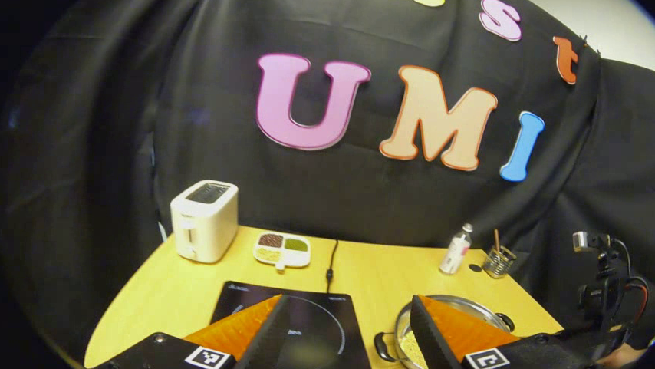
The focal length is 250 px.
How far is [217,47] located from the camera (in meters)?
0.589

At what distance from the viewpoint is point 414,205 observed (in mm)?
750

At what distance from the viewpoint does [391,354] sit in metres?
0.349

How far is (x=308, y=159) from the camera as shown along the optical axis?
0.696m

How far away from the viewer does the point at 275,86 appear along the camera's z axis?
62.7cm

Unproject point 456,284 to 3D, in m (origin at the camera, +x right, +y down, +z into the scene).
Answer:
(0.378, 0.339, 0.600)

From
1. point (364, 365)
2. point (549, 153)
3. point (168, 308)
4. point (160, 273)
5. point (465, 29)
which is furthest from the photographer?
point (549, 153)

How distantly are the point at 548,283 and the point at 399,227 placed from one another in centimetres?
76.9

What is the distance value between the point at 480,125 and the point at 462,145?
0.100m

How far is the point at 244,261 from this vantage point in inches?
23.33

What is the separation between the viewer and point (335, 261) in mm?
668

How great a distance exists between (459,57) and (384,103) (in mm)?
306

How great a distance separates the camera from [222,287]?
1.566 feet

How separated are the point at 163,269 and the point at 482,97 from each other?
3.416ft

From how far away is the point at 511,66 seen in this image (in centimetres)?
56.0

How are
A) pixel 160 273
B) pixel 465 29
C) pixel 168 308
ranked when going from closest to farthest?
pixel 168 308
pixel 160 273
pixel 465 29

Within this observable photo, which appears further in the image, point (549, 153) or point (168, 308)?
point (549, 153)

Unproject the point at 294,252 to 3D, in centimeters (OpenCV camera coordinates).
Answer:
(-9.5, 21.7, 66.3)

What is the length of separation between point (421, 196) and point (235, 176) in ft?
1.933

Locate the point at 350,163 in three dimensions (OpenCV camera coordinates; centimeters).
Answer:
(6.4, -6.8, 69.9)

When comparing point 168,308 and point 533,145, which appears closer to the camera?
point 168,308

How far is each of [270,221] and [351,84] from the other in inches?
20.73

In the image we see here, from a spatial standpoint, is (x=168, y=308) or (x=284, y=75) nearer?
(x=168, y=308)
